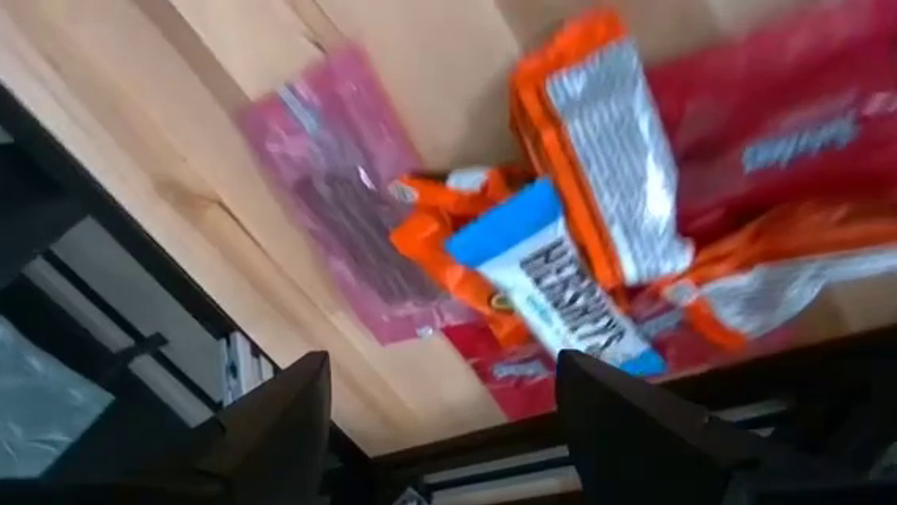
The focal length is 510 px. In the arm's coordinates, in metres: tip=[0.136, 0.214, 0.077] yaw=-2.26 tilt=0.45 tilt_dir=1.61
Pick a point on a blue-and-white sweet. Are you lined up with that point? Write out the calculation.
Blue-and-white sweet: at (550, 300)
Spot straight below the gripper: (500, 246)
Offset right in the picture ~ 0.017 m
Offset up in the picture ~ -0.019 m
Picture right, in the arm's axes = (cos(yaw), sin(yaw)) = (cos(-2.26), sin(-2.26)) = (-0.636, -0.772)
Picture up, in the arm's axes = (-sin(yaw), cos(yaw)) = (0.772, -0.636)
Move = offset right * picture right + offset up * picture up = 0.017 * (-0.636, -0.772) + (-0.019) * (0.772, -0.636) = (-0.025, -0.001) m
Target = tip + move = (0.136, 0.214) + (-0.025, -0.001) = (0.111, 0.213) m
Length of the move = sqrt((-0.025)**2 + (-0.001)**2) = 0.025 m
Lined up (within 0.02 m)? 0.025 >= 0.02, so no
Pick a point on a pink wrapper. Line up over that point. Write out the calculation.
Pink wrapper: at (346, 188)
Spot straight below the gripper: (500, 246)
Offset right in the picture ~ -0.063 m
Offset up in the picture ~ -0.007 m (measured parallel to the ground, though from here the point appears above the landing spot)
Picture right, in the arm's axes = (cos(yaw), sin(yaw)) = (cos(-2.26), sin(-2.26)) = (-0.636, -0.772)
Picture up, in the arm's axes = (-sin(yaw), cos(yaw)) = (0.772, -0.636)
Move = offset right * picture right + offset up * picture up = -0.063 * (-0.636, -0.772) + (-0.007) * (0.772, -0.636) = (0.035, 0.053) m
Target = tip + move = (0.136, 0.214) + (0.035, 0.053) = (0.171, 0.267) m
Length of the move = sqrt(0.035**2 + 0.053**2) = 0.064 m
Lined up before the move (within 0.02 m)? 0.064 >= 0.02, so no
